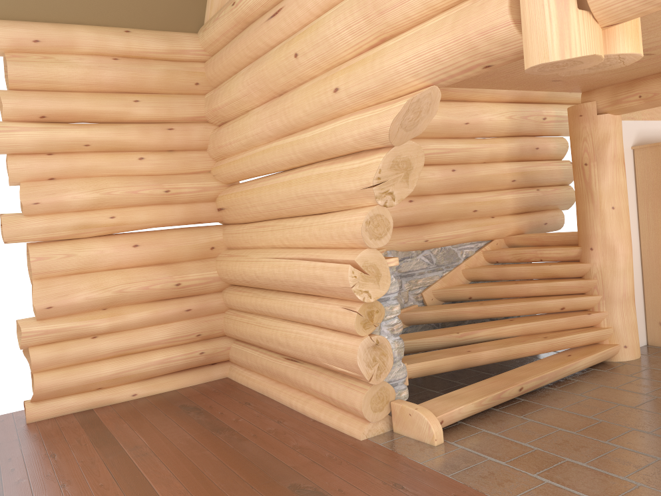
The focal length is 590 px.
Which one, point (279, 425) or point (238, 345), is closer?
point (279, 425)

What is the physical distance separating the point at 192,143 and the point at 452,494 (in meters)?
5.15

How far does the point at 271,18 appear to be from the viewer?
227 inches

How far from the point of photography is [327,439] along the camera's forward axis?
5.15m

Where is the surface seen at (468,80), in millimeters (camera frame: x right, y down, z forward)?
(1261, -1529, 5402)

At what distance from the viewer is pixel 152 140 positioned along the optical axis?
23.1ft

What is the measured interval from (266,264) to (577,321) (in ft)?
11.5

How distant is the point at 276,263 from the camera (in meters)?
6.01

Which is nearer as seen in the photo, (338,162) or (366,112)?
(366,112)

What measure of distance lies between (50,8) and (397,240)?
15.2 ft

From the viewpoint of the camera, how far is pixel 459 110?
7206 millimetres

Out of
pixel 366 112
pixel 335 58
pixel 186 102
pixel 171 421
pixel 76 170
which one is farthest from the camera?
pixel 186 102

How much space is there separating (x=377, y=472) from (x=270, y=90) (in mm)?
3774

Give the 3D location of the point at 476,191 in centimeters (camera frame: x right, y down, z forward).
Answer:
(186, -72, 752)

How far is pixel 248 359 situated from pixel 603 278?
13.8 ft

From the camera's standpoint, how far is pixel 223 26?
6.75 metres

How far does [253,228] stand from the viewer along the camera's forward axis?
22.4ft

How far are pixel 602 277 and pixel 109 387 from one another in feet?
19.1

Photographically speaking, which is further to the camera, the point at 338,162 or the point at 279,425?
the point at 279,425

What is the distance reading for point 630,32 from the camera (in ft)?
10.4

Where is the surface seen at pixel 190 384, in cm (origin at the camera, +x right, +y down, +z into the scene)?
(-175, 170, 737)

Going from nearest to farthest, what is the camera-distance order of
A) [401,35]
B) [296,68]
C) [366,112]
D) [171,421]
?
[401,35] → [366,112] → [296,68] → [171,421]

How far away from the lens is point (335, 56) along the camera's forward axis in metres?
4.95
